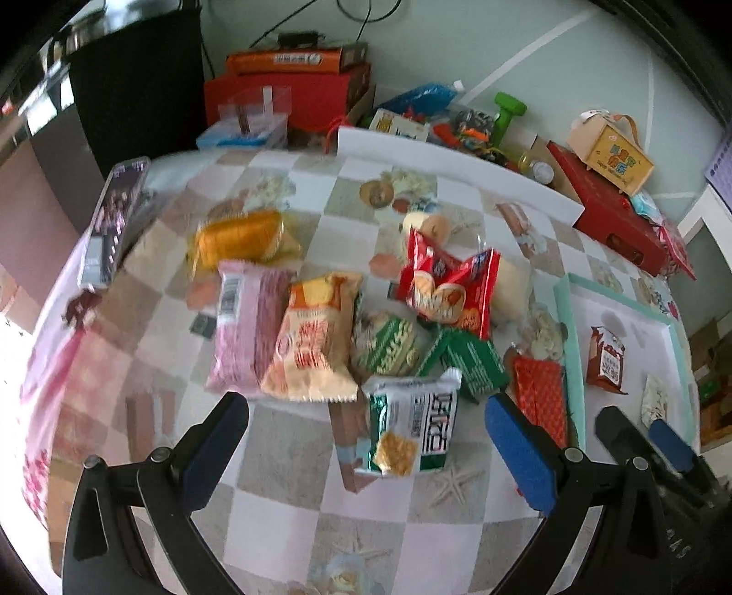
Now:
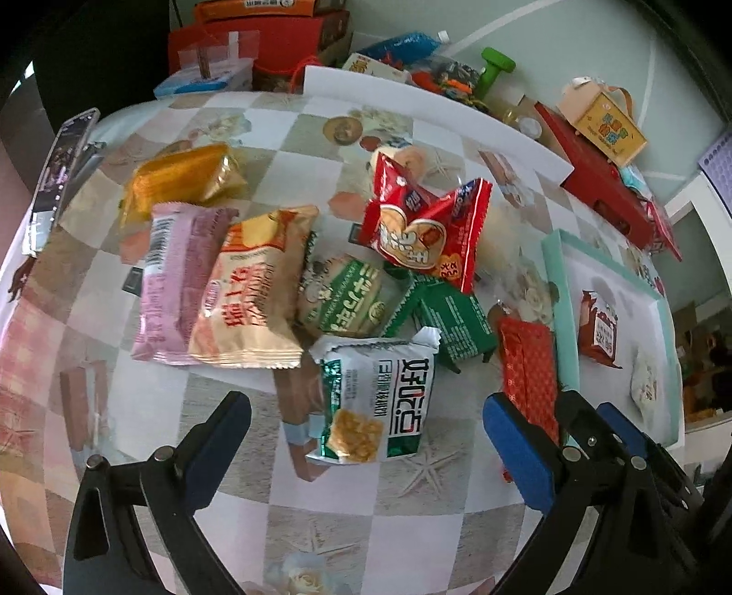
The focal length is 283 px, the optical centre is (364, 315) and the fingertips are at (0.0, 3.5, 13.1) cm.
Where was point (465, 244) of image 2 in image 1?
[482, 301]
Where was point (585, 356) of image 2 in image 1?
[593, 385]
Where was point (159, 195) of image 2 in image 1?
[224, 253]
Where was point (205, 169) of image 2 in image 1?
[264, 234]
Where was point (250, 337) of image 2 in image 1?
[316, 377]
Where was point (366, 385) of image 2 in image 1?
[405, 413]
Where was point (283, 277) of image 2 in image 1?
[340, 330]
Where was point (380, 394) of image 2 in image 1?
[415, 420]
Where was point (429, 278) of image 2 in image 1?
[453, 328]
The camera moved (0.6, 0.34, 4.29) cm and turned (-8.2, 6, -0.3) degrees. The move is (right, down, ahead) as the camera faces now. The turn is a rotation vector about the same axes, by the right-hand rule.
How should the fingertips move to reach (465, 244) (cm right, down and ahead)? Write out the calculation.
Same point in image 1: (482, 301)
Lens distortion: too large to triangulate
Depth by eye ≈ 15.1 cm
Right of the camera ≈ 5.8 cm
Down from the camera ≈ -4.0 cm
Offset = (right, down, depth) - fingertips = (5.8, -4.0, 15.1) - (0.0, 3.5, 13.1) = (5.8, -7.5, 2.0) cm
Would the fingertips close on that exact spot? no
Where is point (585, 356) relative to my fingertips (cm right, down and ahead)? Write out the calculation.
Same point in image 1: (593, 385)
Lens distortion: too large to triangulate
Depth by eye ≈ 21.1 cm
Right of the camera ≈ 21.5 cm
Down from the camera ≈ 4.0 cm
Offset = (right, down, depth) - fingertips = (21.5, 4.0, 21.1) - (0.0, 3.5, 13.1) = (21.5, 0.5, 8.0) cm
Would the fingertips close on that exact spot? no
